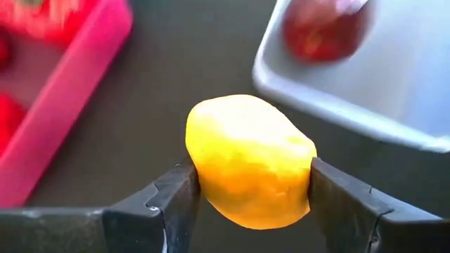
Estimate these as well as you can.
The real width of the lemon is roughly 4.8 centimetres.
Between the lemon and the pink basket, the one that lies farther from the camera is the pink basket.
